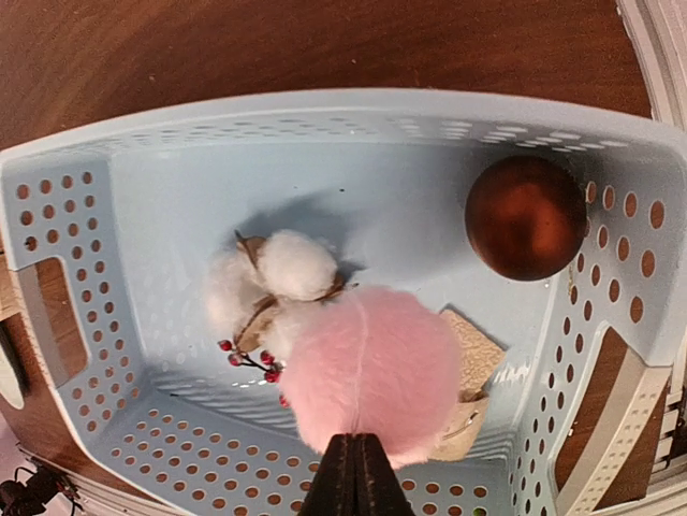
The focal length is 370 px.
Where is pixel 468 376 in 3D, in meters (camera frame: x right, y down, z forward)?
(0.060, 0.061, 0.169)

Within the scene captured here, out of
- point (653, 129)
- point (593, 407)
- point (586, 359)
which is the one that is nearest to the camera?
point (653, 129)

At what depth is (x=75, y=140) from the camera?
4.02 inches

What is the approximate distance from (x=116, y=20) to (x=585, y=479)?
34.9cm

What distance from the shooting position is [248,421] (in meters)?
0.232

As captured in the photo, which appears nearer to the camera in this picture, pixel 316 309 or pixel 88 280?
pixel 316 309

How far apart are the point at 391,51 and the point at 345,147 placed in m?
0.050

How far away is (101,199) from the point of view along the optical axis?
197 mm

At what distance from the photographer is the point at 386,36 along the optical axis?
0.476 feet

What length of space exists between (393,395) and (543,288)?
107 mm

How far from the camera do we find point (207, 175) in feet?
0.603

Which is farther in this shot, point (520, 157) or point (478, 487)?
point (478, 487)

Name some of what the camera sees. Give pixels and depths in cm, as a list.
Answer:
- fluffy pink pompom [370, 371]: 9.2 cm
- dark red ball [526, 217]: 11.4 cm
- basket [140, 194]: 20.0 cm

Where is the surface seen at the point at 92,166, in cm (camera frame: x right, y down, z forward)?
(-16.1, -5.6, 18.5)

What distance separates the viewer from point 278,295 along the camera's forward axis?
163 mm

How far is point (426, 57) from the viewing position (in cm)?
14.4

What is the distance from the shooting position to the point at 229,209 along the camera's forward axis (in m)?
0.186

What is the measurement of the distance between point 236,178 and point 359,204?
66 millimetres
